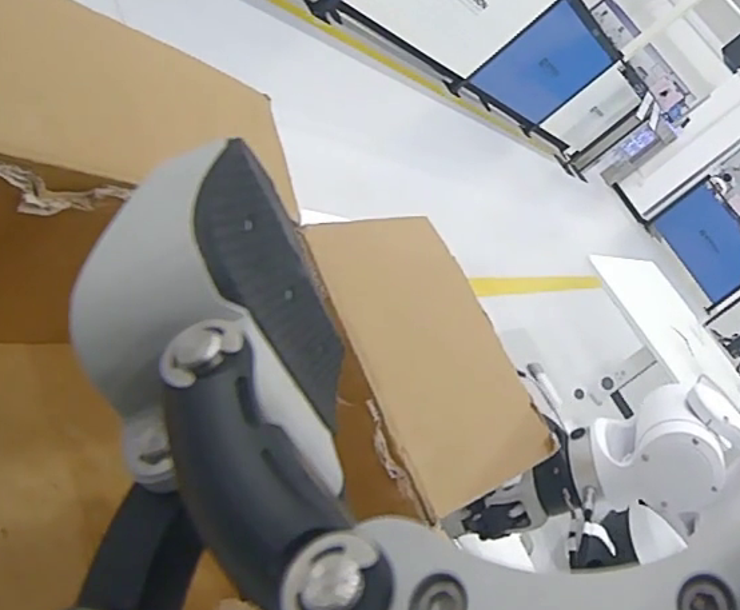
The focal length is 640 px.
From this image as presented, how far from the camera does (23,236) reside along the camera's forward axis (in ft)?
1.351

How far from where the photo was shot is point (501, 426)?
543 millimetres

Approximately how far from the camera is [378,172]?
275.6 cm

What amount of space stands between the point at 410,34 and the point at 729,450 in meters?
3.624

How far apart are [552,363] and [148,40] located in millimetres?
2613

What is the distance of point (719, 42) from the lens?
20.261 feet

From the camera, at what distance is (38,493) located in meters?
0.461

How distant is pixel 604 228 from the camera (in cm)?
530.5

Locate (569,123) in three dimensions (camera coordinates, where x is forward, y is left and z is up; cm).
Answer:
(549.9, -174.3, 160.4)

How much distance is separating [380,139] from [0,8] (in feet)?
8.670

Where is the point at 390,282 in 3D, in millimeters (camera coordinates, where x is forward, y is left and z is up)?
(558, -16, 18)

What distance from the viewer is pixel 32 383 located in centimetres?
49.7

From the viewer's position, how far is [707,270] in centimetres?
600.1

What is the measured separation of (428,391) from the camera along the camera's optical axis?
0.513 meters

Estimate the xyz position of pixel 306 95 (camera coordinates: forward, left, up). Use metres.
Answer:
(2.669, 0.276, 0.842)

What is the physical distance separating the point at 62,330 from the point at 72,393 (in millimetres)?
42

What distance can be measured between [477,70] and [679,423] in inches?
163.89

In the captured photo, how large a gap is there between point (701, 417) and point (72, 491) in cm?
45.4
